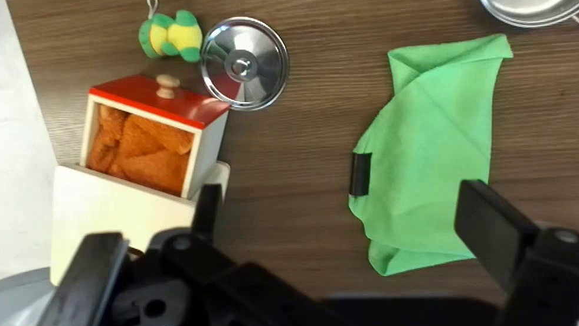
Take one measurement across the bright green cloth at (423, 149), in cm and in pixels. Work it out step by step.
True size ~ 24.6 cm
Opposite edges: (400, 273), (444, 43)
Size in the image = sqrt((444 - 400)**2 + (273 - 43)**2) = 234 px
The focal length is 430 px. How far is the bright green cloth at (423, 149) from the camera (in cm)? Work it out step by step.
Depth = focal length * true size / size in the image = 430 * 24.6 / 234 = 45.2 cm
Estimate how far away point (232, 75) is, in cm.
46.2
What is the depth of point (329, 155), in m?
0.472
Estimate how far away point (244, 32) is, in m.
0.445
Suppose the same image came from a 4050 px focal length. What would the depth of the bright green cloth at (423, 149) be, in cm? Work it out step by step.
Depth = focal length * true size / size in the image = 4050 * 24.6 / 234 = 425.8 cm
